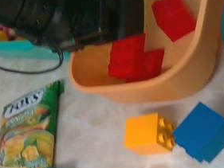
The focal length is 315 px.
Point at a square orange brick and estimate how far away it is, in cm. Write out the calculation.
Pixel: (148, 132)
Endpoints: (149, 114), (149, 153)
Span in pixels = 153 − 114 = 39 px
Physical span ≈ 4.1 cm
Depth = focal length × physical span / span in pixels = 315 × 4.1 / 39 = 33.1 cm
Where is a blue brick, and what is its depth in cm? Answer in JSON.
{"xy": [204, 130], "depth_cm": 26.7}
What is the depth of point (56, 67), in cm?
50.8
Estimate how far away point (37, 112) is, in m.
0.47
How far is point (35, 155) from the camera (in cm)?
43.3
